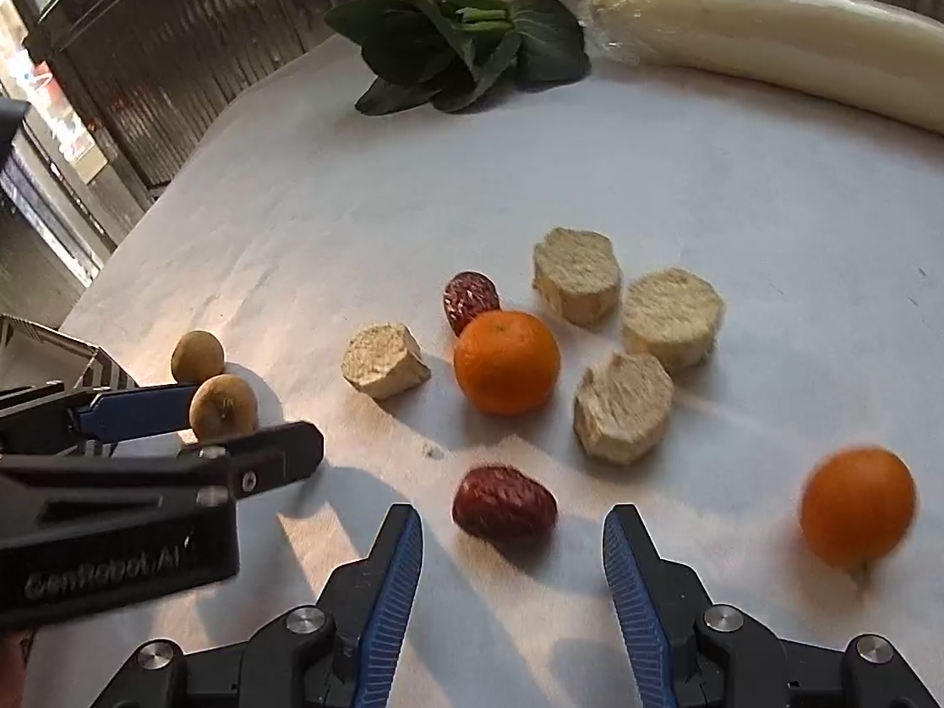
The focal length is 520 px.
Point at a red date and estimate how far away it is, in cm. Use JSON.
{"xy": [504, 501], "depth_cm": 13.1}
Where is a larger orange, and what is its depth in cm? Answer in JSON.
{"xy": [506, 361], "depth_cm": 14.7}
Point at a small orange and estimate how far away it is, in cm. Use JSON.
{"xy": [857, 505], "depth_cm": 9.9}
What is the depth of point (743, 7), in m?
0.205
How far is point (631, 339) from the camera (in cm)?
15.3
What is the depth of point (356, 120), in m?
0.313
